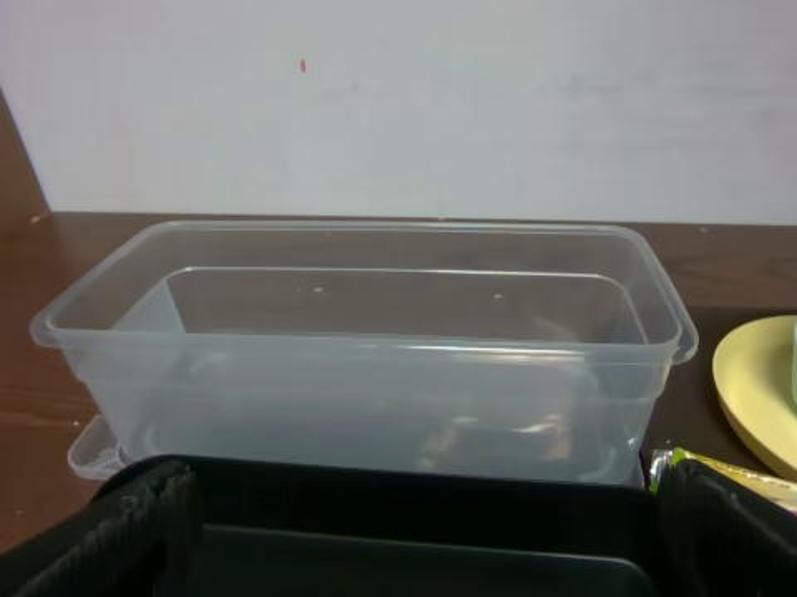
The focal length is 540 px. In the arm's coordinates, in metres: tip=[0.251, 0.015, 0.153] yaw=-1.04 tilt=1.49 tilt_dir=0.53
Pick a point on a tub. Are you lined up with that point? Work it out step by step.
Tub: pixel (367, 359)
Where the gripper would land if lowered vertically: below the picture
Offset right in the picture ≈ -0.026 m
Offset up in the picture ≈ 0.129 m
Picture right, in the arm's axes = (cos(yaw), sin(yaw)) = (cos(-1.04), sin(-1.04)) = (0.506, -0.862)
Picture up, in the arm's axes = (-sin(yaw), cos(yaw)) = (0.862, 0.506)
Move = offset right × picture right + offset up × picture up = -0.026 × (0.506, -0.862) + 0.129 × (0.862, 0.506) = (0.098, 0.088) m
Target = tip + move = (0.251, 0.015) + (0.098, 0.088) = (0.349, 0.103) m
Distance to move = √(0.098² + 0.088²) = 0.132 m
Lined up (within 0.02 m)? 0.132 ≥ 0.02, so no
